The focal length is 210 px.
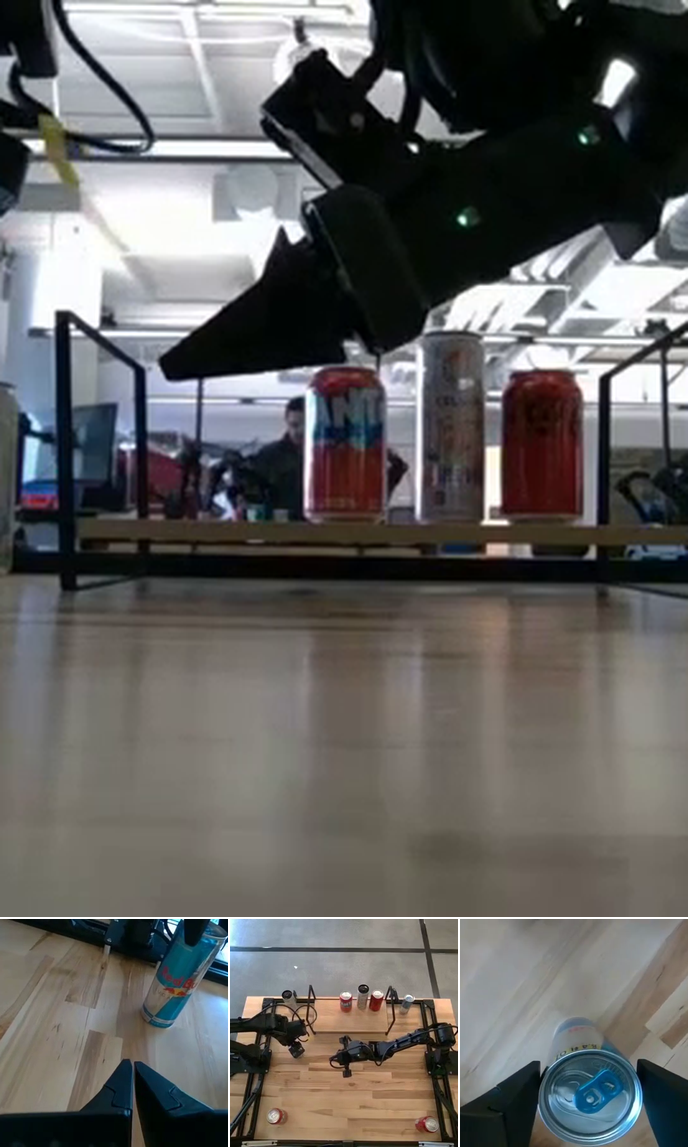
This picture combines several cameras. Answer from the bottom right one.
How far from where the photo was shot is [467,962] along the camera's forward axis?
213 mm

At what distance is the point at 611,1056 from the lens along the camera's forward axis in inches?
3.88

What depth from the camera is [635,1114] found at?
0.10 meters

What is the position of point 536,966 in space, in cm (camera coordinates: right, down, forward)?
(-4.0, -7.0, 21.5)

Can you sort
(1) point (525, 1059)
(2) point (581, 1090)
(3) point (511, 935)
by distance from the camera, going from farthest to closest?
(1) point (525, 1059) > (3) point (511, 935) > (2) point (581, 1090)

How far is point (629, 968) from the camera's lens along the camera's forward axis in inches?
8.55

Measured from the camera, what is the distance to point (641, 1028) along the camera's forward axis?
0.23 meters

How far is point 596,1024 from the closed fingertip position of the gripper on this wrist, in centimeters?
12.1

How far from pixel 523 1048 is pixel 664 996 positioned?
16.5 centimetres

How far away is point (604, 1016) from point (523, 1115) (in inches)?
6.56

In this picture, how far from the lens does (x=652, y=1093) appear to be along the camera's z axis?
0.09m

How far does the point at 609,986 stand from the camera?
22.0 cm

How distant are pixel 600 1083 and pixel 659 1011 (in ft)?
0.52

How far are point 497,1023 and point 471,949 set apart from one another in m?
0.08

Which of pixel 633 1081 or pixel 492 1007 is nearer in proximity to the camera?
pixel 633 1081

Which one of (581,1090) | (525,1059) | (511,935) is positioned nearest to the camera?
(581,1090)

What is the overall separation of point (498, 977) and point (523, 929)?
55mm

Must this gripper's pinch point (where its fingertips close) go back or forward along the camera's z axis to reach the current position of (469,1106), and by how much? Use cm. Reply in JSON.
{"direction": "back", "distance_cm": 4.9}

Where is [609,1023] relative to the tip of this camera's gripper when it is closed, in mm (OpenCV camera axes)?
(30, -31, 118)

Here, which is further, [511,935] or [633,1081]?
[511,935]

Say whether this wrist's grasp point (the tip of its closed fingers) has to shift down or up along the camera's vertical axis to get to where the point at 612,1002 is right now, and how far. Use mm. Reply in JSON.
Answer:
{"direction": "up", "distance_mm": 53}

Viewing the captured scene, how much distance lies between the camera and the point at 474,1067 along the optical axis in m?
0.23

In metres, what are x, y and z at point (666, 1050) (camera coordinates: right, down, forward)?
(0.105, 0.020, 0.234)

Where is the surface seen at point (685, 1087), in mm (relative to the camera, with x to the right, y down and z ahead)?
(40, 20, 74)

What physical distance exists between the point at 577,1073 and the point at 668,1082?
41 mm

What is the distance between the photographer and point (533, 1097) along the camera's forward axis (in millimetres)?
87

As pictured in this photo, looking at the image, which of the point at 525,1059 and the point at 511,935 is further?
the point at 525,1059
